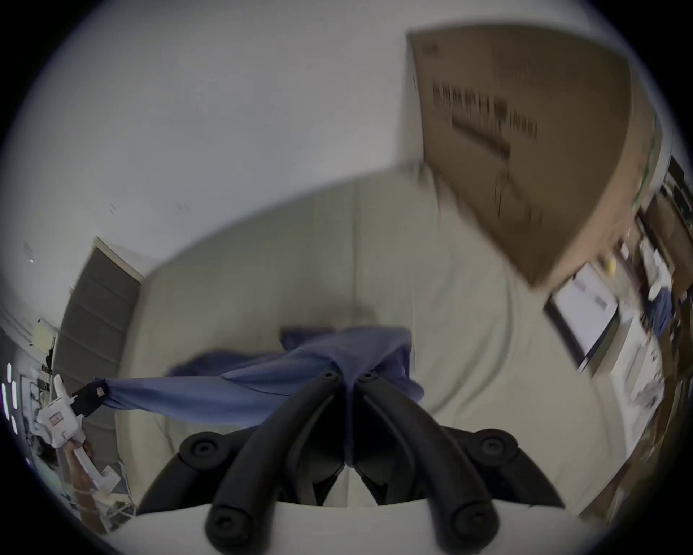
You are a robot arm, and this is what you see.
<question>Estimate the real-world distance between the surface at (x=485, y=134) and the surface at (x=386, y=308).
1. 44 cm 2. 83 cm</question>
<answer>1.</answer>
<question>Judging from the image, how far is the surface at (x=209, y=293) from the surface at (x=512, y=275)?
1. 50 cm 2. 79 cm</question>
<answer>2.</answer>
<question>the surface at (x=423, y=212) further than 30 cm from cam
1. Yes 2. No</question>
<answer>1.</answer>
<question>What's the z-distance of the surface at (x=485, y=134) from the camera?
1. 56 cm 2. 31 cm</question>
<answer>2.</answer>
